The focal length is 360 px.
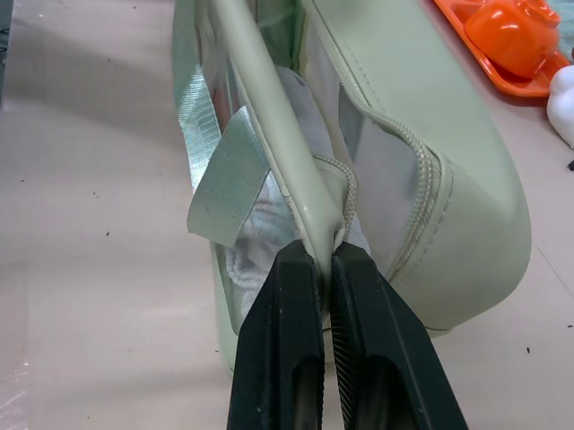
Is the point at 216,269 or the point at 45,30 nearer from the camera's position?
the point at 216,269

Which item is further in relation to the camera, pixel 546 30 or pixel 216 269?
pixel 546 30

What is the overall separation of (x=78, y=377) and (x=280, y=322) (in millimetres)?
174

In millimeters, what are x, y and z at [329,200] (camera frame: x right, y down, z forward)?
(12, -4, 90)

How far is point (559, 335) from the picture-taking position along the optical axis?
24.0cm

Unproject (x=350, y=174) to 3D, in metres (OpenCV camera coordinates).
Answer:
(0.020, -0.012, 0.105)

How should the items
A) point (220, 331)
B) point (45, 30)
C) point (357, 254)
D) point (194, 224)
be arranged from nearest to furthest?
point (357, 254) < point (194, 224) < point (220, 331) < point (45, 30)

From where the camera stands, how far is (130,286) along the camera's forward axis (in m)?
0.21

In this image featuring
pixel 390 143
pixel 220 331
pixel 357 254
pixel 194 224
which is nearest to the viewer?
pixel 357 254

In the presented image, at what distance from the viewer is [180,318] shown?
0.686 ft

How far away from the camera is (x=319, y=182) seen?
0.09 metres

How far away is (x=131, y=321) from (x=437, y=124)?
0.19 metres

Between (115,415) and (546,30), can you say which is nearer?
(115,415)

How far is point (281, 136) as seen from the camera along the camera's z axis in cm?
9.8

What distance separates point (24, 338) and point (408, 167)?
0.21m

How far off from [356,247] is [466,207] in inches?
1.32

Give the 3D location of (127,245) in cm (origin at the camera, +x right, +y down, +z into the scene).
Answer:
(-10.0, 1.9, 22.7)

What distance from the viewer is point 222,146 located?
0.397ft

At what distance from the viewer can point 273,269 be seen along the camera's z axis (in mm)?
78

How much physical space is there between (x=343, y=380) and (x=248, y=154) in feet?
0.23

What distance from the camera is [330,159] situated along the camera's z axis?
0.11 meters

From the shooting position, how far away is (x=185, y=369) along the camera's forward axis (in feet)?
0.64

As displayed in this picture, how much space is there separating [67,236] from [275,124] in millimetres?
185
